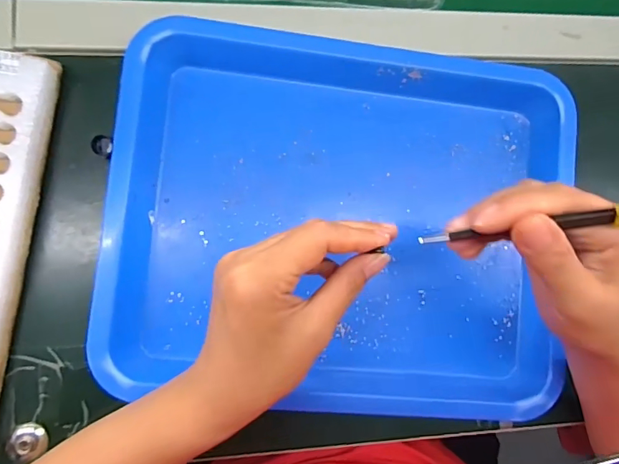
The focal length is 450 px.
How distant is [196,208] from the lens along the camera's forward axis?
34.5cm

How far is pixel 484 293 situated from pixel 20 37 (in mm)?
400

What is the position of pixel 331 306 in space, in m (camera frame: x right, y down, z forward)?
(0.013, 0.039, 0.238)

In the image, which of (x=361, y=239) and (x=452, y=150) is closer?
(x=361, y=239)

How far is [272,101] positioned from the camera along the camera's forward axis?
35.1 centimetres

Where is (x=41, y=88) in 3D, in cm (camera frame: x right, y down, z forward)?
(-18.0, -9.7, 32.6)

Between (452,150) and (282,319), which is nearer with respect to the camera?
(282,319)

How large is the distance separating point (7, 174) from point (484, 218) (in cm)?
30.6

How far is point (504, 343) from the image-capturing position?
34.6 cm

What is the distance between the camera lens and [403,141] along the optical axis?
0.353 m

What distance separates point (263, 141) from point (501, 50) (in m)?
0.218

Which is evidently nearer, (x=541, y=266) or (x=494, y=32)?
(x=541, y=266)

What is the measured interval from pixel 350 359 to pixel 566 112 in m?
0.250

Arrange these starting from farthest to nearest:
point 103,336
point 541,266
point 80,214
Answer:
point 80,214, point 103,336, point 541,266

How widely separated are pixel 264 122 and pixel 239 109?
0.021 meters

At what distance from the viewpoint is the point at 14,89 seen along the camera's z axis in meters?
0.324

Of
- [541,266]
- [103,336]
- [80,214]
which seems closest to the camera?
[541,266]

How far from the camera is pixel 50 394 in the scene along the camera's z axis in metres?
0.332

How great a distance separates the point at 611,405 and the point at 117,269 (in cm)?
33.4

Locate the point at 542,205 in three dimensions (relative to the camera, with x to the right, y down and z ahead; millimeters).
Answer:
(108, -12, 200)

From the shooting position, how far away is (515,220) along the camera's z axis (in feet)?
0.663

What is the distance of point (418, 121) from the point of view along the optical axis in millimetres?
355

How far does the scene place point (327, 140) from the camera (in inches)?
13.88
